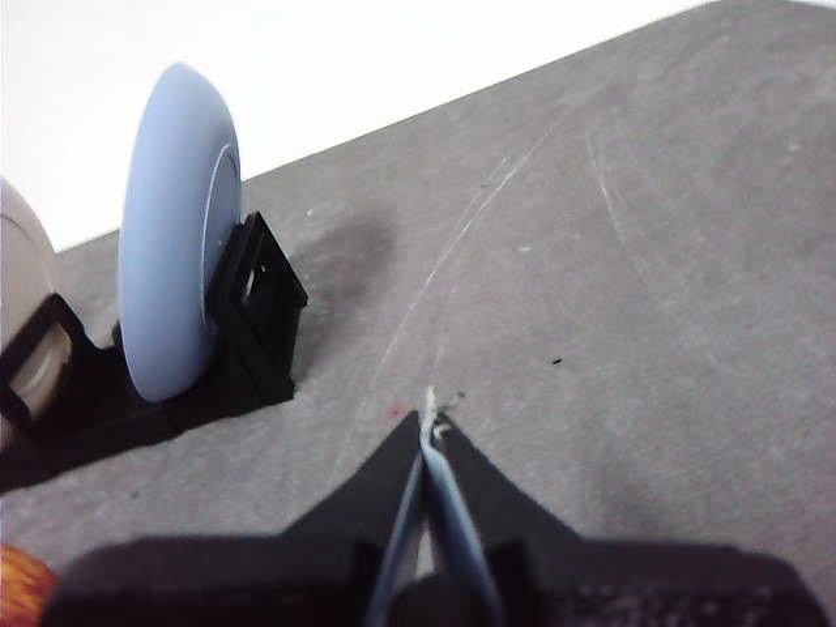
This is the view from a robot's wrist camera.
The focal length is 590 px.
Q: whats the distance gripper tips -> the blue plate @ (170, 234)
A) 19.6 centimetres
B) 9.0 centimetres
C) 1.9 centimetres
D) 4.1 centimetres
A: A) 19.6 centimetres
